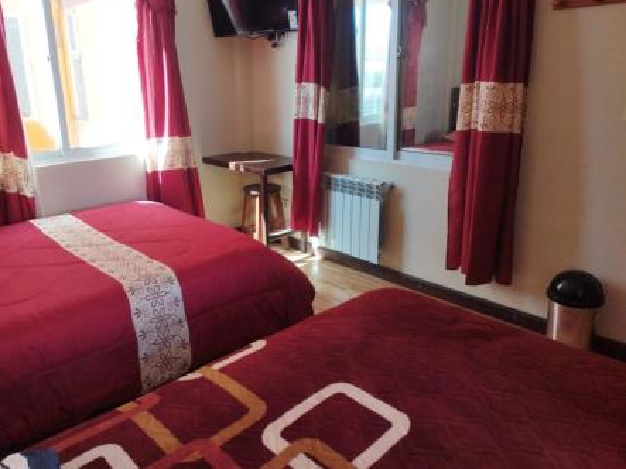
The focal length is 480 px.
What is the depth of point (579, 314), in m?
2.309
